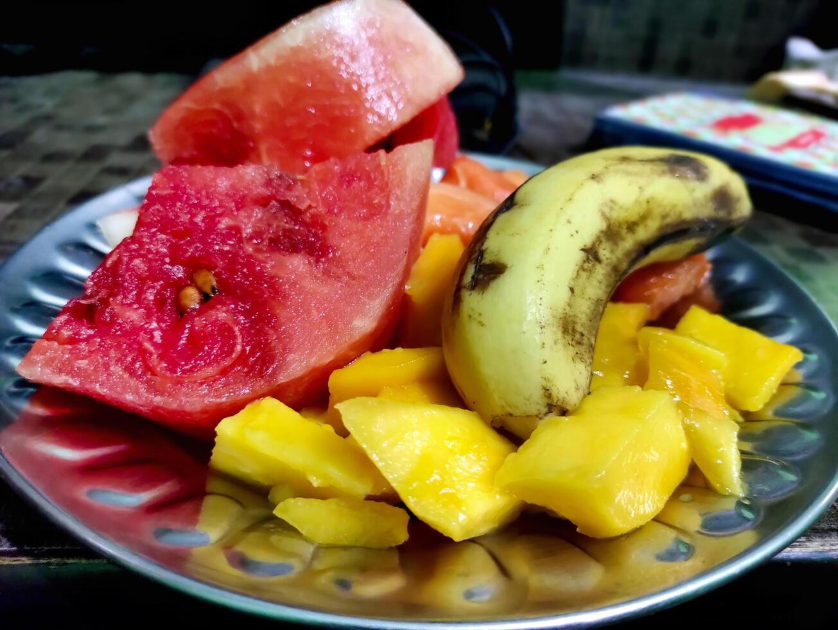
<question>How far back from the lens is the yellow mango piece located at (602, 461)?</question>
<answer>Approx. 22.9 cm.</answer>
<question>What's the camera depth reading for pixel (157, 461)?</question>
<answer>Approx. 25.8 cm.</answer>
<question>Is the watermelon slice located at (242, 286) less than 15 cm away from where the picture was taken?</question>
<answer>No.</answer>
